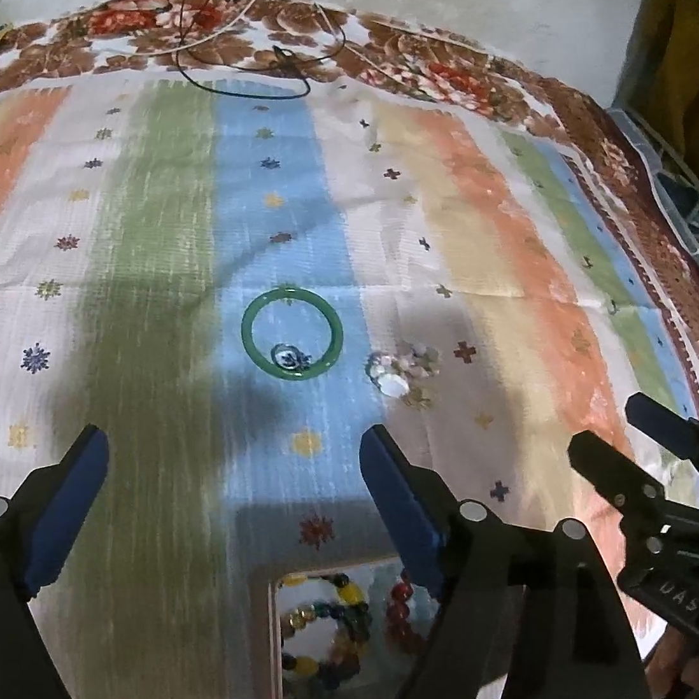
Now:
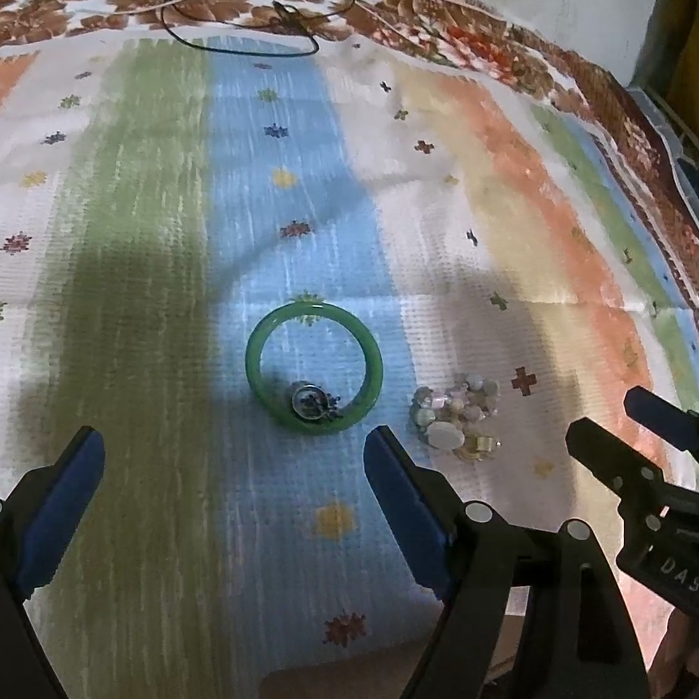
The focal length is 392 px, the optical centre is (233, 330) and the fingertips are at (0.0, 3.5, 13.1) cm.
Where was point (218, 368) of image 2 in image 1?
[221, 332]
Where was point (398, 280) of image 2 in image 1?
[359, 274]
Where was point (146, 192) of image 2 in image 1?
[167, 209]
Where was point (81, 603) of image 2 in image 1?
[111, 503]
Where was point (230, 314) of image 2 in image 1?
[230, 295]
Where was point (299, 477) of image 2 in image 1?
[280, 410]
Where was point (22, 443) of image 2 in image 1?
[73, 381]
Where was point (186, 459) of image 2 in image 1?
[196, 396]
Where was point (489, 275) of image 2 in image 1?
[437, 273]
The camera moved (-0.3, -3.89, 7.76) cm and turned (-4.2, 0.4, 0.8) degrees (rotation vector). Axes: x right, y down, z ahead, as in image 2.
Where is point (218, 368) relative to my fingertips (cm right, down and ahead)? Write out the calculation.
In image 1: (221, 332)
Lens distortion: small
Without the rotation = (221, 332) rotated by (4.2, -0.4, -0.8) degrees = (218, 303)
Disparity in y = 303 - 368 = -65 px
Pixels from centre = 303 - 330 = -27 px
Depth = (focal length * move down - pixels from centre * move ahead) / disparity = (392 * (-3.89) - (-27) * 7.76) / (-65) = (-1524.88 - (-209.52)) / (-65) = -1315.36 / (-65) = 20.2 cm
Right of the camera = (x - centre x) * depth / focal length = (218 - 233) * 20.2 / 392 = -0.8 cm
Down from the camera = (y - centre y) * depth / focal length = (368 - 330) * 20.2 / 392 = 2.0 cm
Offset = (right, down, depth) - fingertips = (-0.8, 2.0, 20.2) - (0.0, 3.5, 13.1) = (-0.8, -1.5, 7.1) cm
Would the fingertips close on that exact spot? no
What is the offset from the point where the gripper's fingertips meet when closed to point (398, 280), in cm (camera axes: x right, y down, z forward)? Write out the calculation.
In image 1: (359, 274)
Lens distortion: too large to triangulate
Estimated depth ≈ 23.2 cm
Right of the camera ≈ 10.5 cm
Down from the camera ≈ -3.2 cm
Offset = (right, down, depth) - fingertips = (10.5, -3.2, 23.2) - (0.0, 3.5, 13.1) = (10.5, -6.7, 10.1) cm
Would the fingertips close on that exact spot? no
